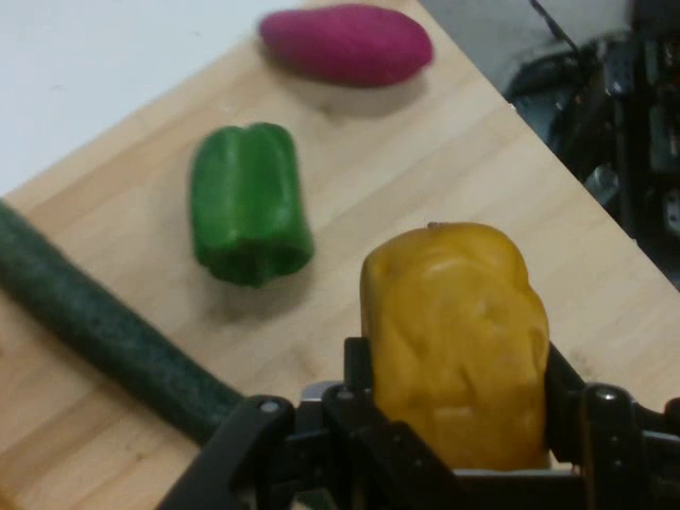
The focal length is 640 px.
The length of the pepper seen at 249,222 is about 9.0 cm.
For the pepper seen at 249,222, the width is 5.9 cm.
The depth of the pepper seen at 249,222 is 33.2 cm.
